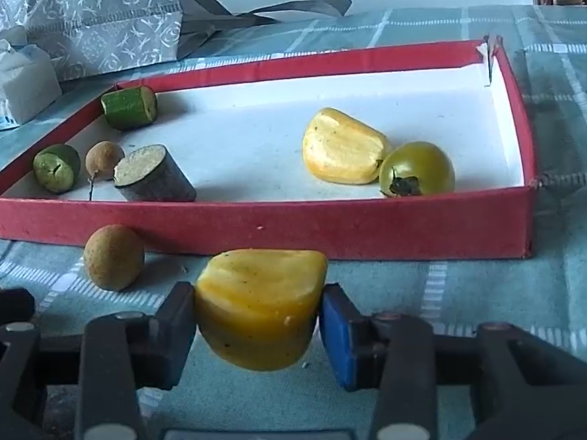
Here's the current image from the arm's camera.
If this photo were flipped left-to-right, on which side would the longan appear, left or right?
right

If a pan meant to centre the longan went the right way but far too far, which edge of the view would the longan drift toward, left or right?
right

